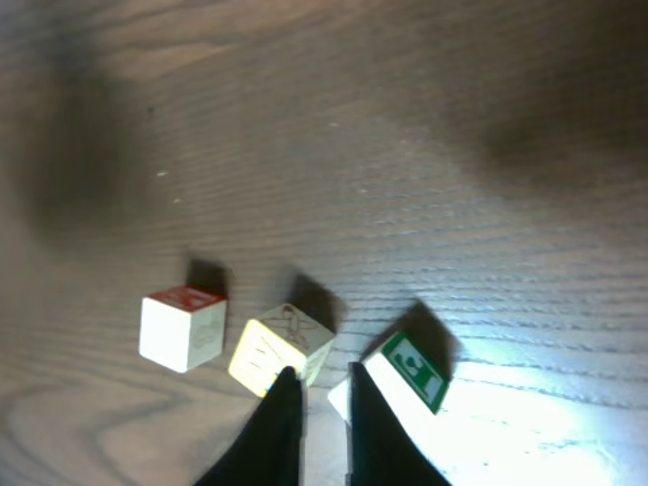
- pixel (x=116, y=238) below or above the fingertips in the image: Above.
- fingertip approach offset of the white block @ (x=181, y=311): 4 in.
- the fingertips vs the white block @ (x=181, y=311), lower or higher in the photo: Lower.
